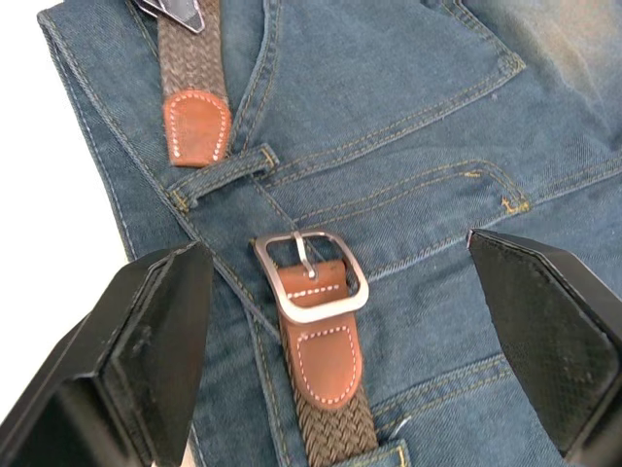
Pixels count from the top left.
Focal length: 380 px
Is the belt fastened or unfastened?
Unfastened
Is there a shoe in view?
No
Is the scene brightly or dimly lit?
Brightly lit
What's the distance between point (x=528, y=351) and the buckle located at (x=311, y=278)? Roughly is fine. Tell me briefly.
I'd say 9 centimeters.
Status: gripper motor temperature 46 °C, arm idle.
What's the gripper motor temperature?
The gripper motor temperature is 46 °C.
